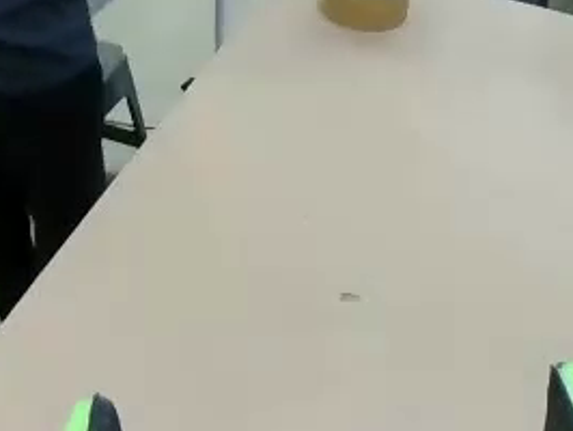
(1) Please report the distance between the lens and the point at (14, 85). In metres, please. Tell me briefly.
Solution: About 0.988 m.
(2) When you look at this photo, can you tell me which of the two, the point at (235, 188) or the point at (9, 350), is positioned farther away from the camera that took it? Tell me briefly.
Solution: Farther: the point at (235, 188)
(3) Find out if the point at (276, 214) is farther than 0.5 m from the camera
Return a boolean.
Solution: True
